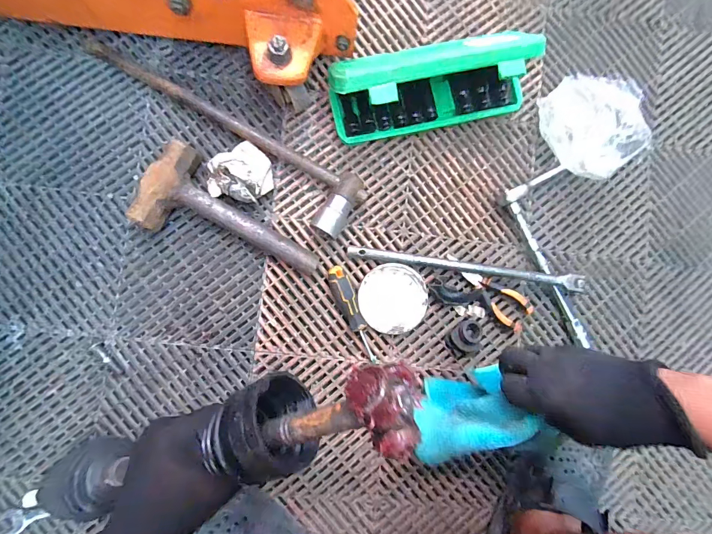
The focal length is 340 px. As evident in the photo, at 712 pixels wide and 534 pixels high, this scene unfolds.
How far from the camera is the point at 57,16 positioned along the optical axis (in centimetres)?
48.8

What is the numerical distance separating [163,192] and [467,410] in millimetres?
478

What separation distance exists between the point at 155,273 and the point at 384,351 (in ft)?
1.162

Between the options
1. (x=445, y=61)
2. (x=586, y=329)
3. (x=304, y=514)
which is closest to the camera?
(x=445, y=61)

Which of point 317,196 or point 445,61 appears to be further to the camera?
point 317,196

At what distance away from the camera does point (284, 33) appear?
1.429ft

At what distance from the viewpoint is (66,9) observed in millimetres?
469

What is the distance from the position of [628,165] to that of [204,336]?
28.51 inches

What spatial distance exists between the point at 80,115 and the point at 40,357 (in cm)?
34.8

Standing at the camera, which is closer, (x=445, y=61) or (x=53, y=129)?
(x=445, y=61)

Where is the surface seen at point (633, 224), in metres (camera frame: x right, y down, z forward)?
(0.449, -0.069, 0.547)

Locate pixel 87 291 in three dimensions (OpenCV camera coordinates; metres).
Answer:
(-0.381, 0.034, 0.478)

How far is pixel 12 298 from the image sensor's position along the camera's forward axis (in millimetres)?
467

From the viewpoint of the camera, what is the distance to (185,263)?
1.611 ft

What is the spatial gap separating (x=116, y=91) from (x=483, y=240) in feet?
1.961

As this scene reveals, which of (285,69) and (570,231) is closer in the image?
(285,69)

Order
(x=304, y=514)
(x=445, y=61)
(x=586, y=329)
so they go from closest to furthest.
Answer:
(x=445, y=61) < (x=304, y=514) < (x=586, y=329)

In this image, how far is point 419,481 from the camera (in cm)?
49.9

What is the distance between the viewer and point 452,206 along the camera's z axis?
530 mm

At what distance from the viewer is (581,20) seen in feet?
1.837

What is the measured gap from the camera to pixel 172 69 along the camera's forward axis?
51.0 cm

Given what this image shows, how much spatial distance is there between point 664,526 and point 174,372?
780mm

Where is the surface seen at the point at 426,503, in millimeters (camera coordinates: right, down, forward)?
(104, 350, 500)
